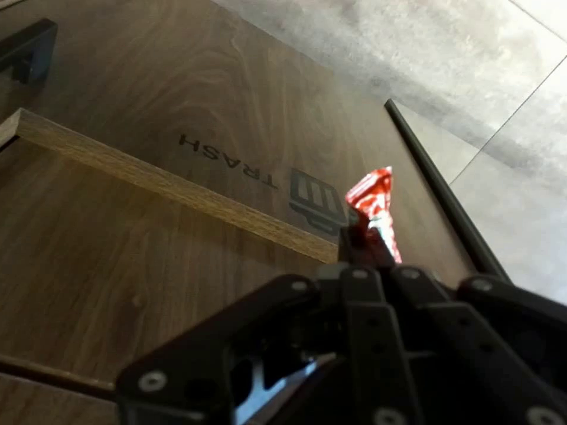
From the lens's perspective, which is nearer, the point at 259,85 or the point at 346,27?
the point at 259,85

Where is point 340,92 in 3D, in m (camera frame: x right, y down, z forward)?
(0.088, -0.186, 0.670)

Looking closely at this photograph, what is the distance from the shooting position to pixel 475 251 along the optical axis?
0.446 metres

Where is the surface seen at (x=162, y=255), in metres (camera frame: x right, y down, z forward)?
(-0.068, 0.024, 0.242)

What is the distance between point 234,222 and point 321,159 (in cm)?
16.0

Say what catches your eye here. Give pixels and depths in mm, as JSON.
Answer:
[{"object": "brown wooden panel marked TRASH", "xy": [228, 113], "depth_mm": 403}]

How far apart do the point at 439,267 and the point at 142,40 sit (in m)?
0.355

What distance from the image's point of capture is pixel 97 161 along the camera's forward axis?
10.80 inches

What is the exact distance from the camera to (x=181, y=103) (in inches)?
14.48

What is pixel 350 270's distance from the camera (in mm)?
128

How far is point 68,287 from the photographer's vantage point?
193 mm

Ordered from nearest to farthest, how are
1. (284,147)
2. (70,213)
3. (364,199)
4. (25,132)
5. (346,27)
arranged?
1. (364,199)
2. (70,213)
3. (25,132)
4. (284,147)
5. (346,27)

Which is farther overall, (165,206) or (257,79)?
(257,79)

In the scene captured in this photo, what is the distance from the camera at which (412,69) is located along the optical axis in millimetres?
838

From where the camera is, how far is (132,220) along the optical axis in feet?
0.828

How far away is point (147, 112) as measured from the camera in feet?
1.075

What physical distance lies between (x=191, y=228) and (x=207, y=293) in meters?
0.056

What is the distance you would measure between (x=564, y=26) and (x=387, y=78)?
326mm
